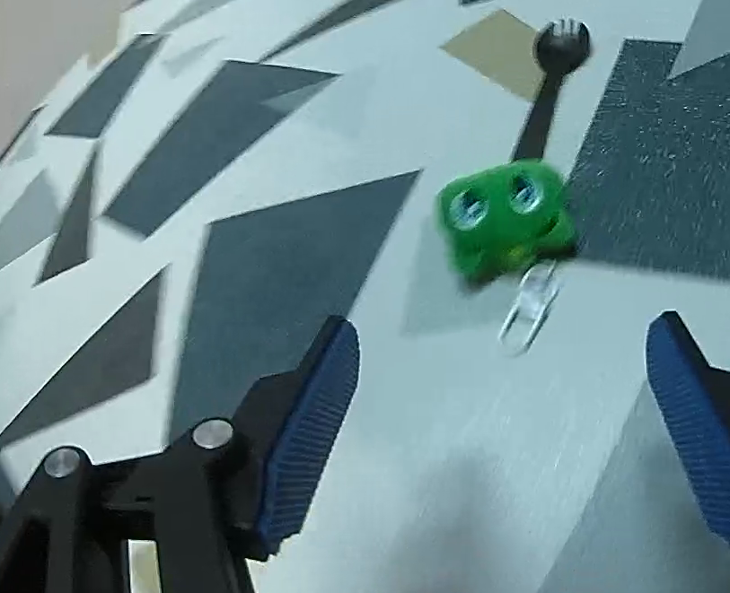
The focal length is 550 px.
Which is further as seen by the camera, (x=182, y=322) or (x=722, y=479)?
(x=182, y=322)

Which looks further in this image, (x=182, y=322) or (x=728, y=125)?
(x=182, y=322)

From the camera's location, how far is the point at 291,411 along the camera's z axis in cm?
9.1

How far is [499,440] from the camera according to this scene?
168mm

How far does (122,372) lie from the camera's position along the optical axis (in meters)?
0.249

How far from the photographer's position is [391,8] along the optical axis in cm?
33.3

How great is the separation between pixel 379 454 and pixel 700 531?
0.340 ft

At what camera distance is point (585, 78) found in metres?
0.234

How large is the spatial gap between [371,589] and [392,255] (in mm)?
128

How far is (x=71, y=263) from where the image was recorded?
12.31 inches

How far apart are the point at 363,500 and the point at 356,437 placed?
0.90 inches

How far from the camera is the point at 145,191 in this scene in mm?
319

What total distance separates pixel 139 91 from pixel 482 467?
1.274 ft

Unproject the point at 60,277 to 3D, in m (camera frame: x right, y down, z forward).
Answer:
(-0.193, -0.002, 0.310)

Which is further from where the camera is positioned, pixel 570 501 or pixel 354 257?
pixel 354 257

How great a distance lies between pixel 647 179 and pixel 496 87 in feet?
0.316

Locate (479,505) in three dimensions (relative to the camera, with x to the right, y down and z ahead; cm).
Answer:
(3.1, 6.6, 16.0)

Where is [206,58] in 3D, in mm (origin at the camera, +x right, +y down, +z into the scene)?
(-130, -173, 388)

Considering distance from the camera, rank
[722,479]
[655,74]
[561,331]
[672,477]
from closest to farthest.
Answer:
[722,479], [672,477], [561,331], [655,74]

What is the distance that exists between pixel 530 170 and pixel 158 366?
182 mm

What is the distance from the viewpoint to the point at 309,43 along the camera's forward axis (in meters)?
0.342

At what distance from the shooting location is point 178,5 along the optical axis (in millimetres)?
481

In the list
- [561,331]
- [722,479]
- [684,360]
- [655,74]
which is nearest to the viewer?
[722,479]
